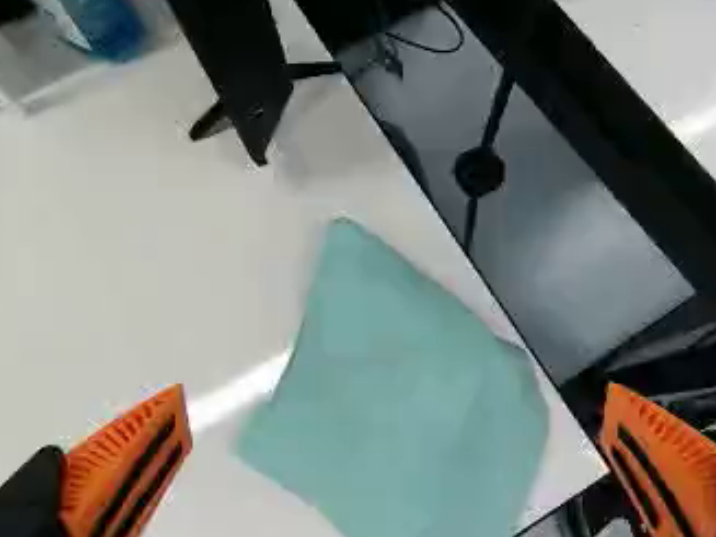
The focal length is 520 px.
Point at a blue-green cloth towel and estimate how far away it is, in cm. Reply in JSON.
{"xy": [403, 419], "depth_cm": 39.7}
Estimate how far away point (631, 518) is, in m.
0.978
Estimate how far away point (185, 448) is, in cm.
18.4
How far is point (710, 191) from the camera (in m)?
0.288
